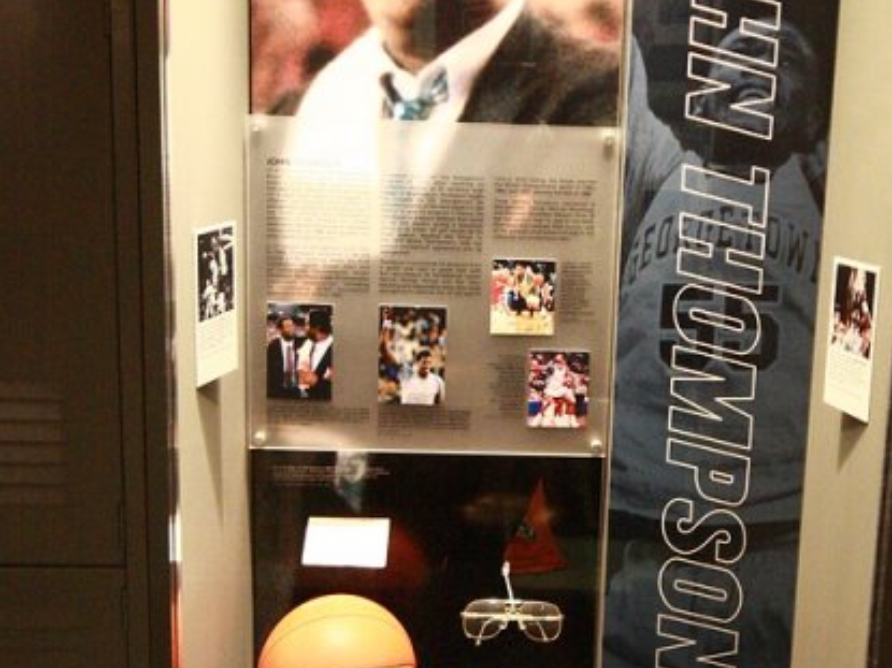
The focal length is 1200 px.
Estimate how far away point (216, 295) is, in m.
2.088
